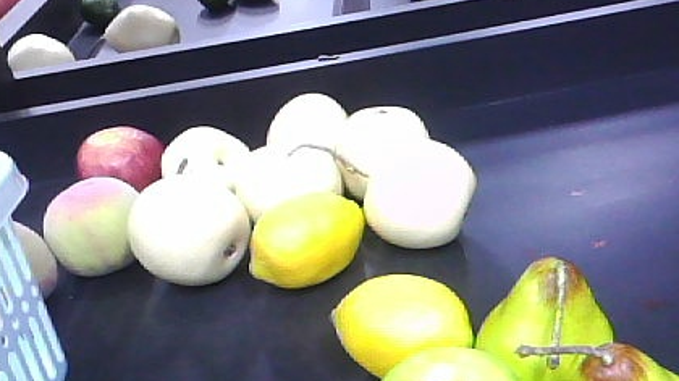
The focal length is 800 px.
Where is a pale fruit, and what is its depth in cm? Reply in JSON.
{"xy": [400, 314], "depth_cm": 45.9}
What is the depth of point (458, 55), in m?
0.792
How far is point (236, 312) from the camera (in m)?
0.580
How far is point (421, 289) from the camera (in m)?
0.470
